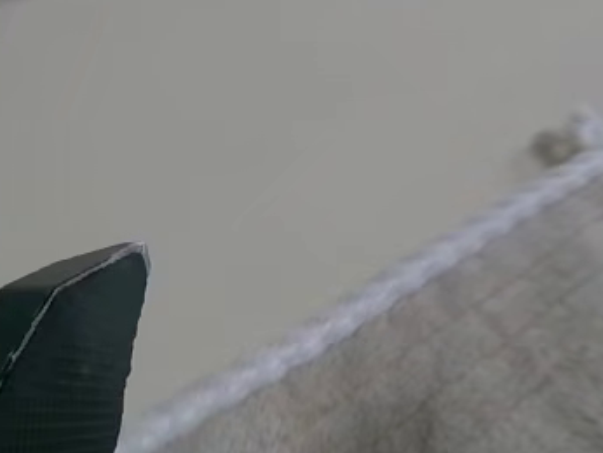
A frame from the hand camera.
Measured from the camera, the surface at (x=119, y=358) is 9.1 cm away.
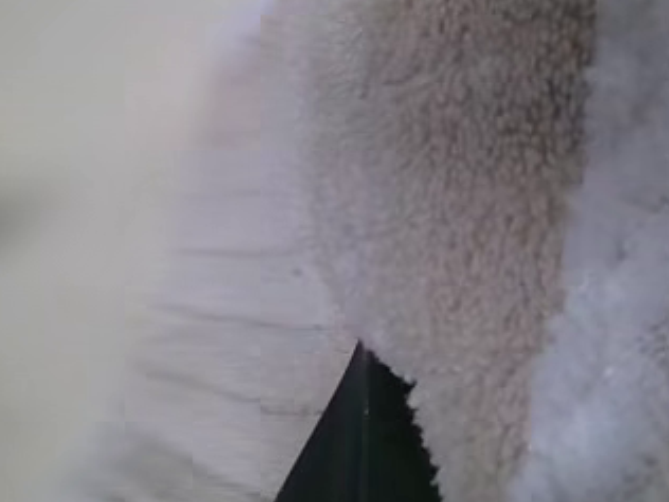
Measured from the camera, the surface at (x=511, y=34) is 6.1 cm away.
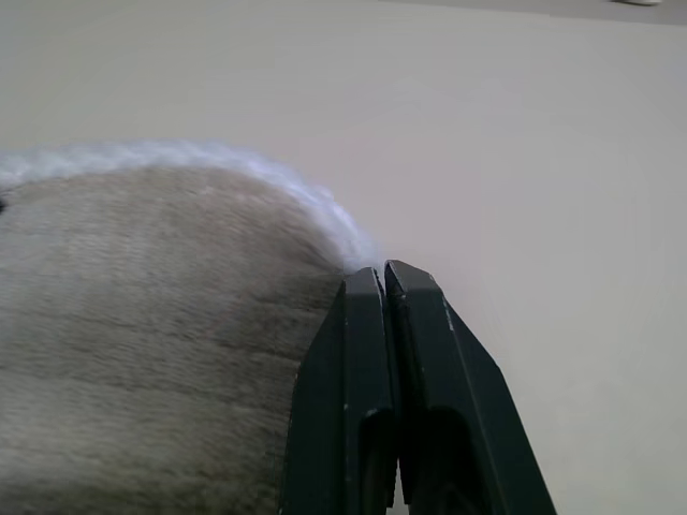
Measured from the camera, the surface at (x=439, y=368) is 6.1 cm away.
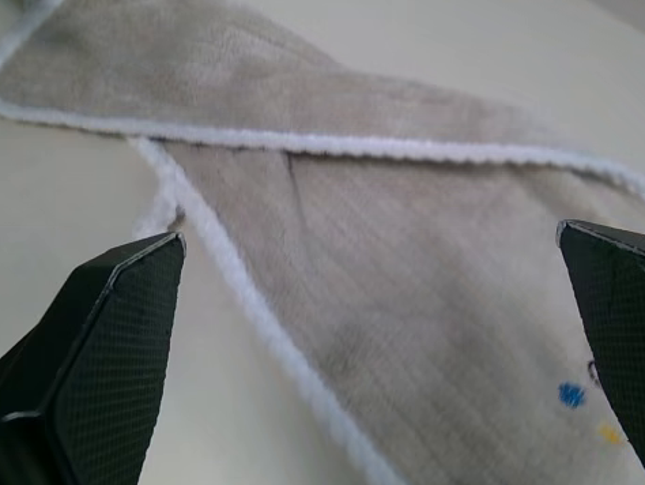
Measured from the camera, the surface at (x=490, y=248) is 24.7 cm away.
